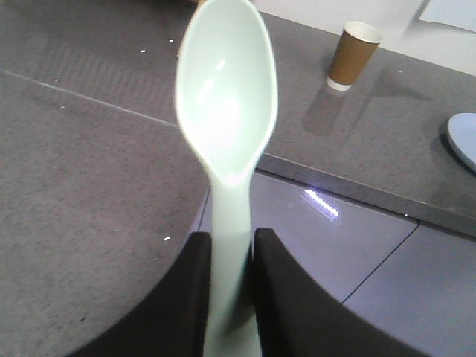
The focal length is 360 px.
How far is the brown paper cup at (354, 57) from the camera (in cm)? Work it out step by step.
True size ≈ 7.1 cm
Opposite edges: (336, 51), (367, 62)
Size in pixels = sqrt((367 - 336)^2 + (62 - 51)^2) = 33 px
Depth = focal length * true size / size in pixels = 360 * 7.1 / 33 = 77.5 cm
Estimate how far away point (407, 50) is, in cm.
108.3
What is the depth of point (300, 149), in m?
0.675
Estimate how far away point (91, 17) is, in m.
0.882
